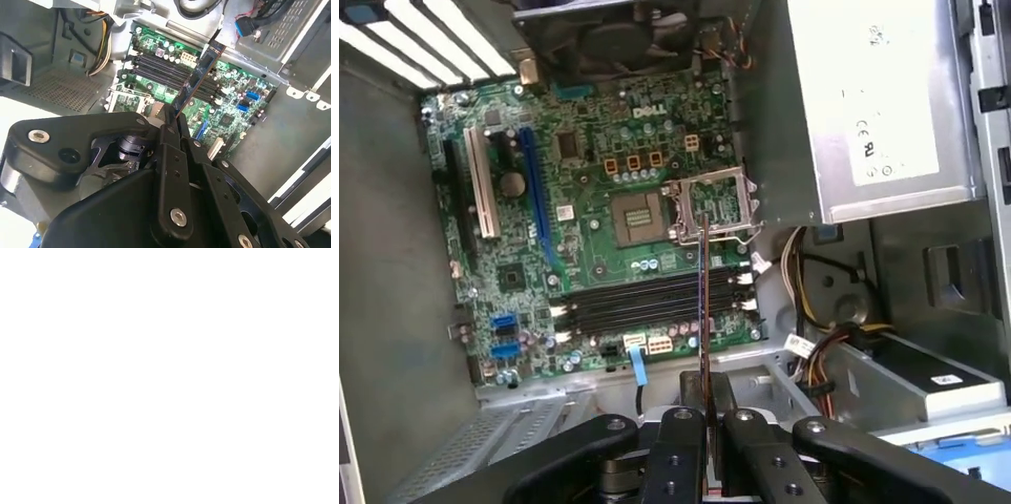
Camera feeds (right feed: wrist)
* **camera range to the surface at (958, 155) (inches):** 7.9
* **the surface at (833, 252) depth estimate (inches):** 14.0
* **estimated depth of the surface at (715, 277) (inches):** 13.3
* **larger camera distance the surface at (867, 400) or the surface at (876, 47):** surface at (867, 400)
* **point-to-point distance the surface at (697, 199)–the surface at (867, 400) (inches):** 7.5
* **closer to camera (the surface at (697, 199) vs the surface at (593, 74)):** surface at (593, 74)
